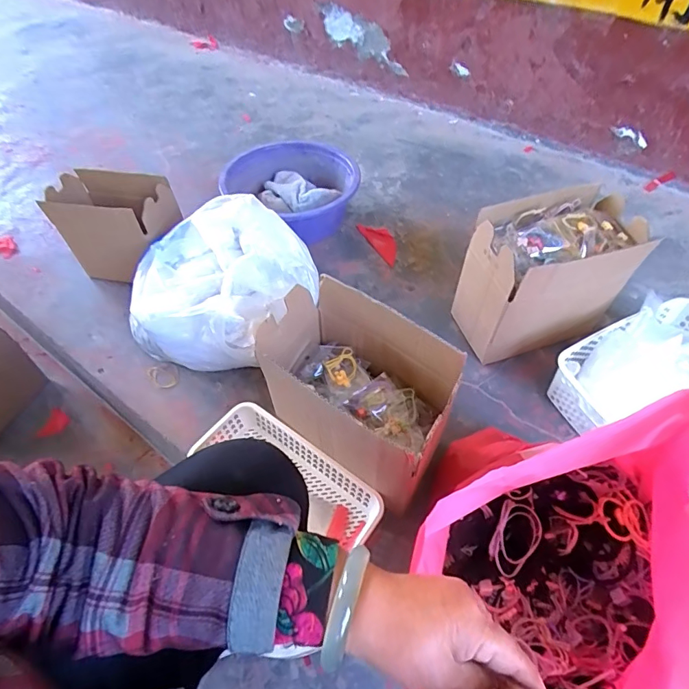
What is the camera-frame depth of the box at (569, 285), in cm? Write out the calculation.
Edges: (451, 306), (659, 240)
Actual span across the view ≈ 35.6 cm
Span in pixels = √((659 − 451)² + (306 − 240)²) = 218 px
Focal length ≈ 450 px
Distance = focal length × actual span ÷ span in pixels = 450 × 35.6 ÷ 218 = 73.5 cm
